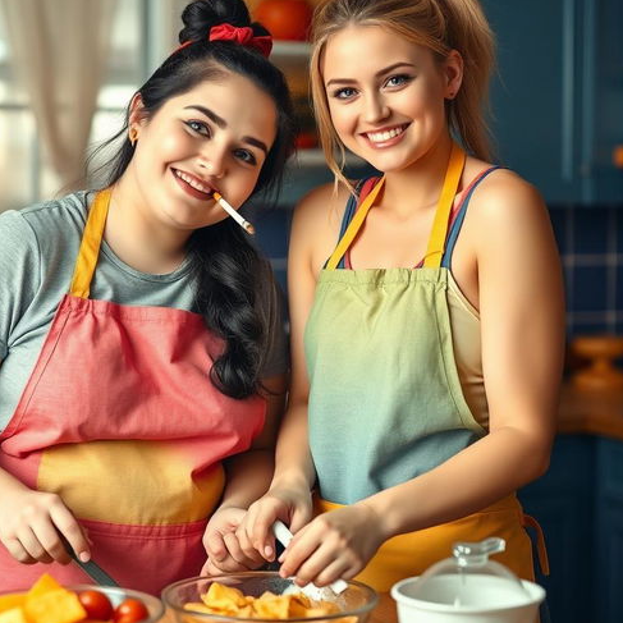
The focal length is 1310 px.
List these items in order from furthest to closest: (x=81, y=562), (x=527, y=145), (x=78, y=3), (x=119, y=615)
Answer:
1. (x=78, y=3)
2. (x=527, y=145)
3. (x=81, y=562)
4. (x=119, y=615)

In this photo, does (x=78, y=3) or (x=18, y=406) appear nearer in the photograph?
(x=18, y=406)

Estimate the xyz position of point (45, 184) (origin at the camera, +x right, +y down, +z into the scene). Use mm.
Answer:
(-883, -420, 4342)

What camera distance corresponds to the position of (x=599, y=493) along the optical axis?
3.38 meters

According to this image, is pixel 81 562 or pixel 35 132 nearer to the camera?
pixel 81 562

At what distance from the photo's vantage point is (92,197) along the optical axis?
179cm

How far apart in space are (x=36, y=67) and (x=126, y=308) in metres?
2.83

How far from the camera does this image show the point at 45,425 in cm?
164

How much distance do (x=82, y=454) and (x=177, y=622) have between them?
406mm

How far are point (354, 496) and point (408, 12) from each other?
2.14ft

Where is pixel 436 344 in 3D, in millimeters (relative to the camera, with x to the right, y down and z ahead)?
(166, 44, 1740)

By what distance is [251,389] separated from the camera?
1.76 metres

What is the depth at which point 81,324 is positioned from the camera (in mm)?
1671

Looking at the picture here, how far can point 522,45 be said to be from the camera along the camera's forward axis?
3.53 m

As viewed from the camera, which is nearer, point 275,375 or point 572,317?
point 275,375

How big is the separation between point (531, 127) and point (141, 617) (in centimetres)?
257

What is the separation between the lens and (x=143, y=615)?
1257mm

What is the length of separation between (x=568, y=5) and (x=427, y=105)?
2.00 m

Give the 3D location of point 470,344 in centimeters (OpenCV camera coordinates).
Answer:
(21, 4, 174)

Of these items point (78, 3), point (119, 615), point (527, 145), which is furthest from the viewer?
point (78, 3)

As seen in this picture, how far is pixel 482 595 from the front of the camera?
1304mm

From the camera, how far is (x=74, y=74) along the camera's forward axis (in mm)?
4374

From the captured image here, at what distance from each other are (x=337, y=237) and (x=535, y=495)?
1.61m
